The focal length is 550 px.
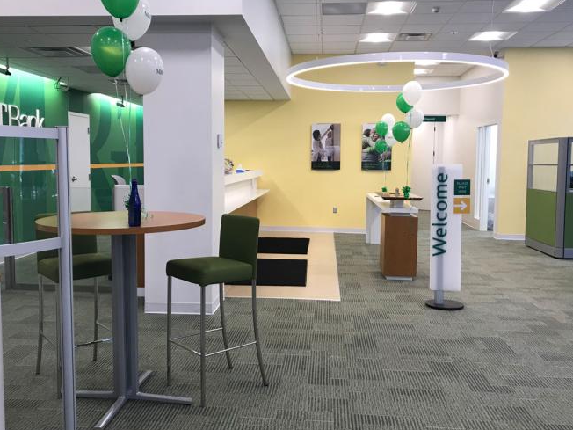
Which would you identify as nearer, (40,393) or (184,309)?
(40,393)

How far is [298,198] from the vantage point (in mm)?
10582

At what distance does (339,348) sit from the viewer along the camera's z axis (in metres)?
3.95

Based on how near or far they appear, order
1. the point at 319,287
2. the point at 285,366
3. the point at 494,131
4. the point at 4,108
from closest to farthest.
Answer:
1. the point at 285,366
2. the point at 319,287
3. the point at 4,108
4. the point at 494,131

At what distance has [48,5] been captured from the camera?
14.5 ft

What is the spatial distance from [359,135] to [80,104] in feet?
17.2

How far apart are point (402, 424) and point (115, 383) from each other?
5.05 feet

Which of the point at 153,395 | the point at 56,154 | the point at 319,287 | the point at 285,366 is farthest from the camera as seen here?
the point at 319,287

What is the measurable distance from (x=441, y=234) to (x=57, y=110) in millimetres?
7173

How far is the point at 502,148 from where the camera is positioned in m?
9.63

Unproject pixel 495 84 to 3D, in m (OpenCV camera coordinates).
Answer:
(3.79, -2.36, 10.08)

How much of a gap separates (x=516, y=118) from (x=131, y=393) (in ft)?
27.8

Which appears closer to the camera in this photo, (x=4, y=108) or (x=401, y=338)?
(x=401, y=338)

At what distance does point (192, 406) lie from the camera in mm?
2997

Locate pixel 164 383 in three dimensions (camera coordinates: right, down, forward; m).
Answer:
(-0.72, 1.00, 3.29)

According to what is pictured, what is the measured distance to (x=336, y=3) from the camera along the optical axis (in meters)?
6.93

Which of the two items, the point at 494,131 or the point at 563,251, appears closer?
the point at 563,251

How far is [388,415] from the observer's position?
292cm

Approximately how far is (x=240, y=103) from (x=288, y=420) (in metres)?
8.48

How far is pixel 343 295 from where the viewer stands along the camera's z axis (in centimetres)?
556

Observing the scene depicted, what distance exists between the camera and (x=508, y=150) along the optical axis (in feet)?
31.5

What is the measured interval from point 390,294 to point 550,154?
412 cm

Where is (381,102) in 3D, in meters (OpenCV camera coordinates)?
(1.76, -2.08, 10.22)
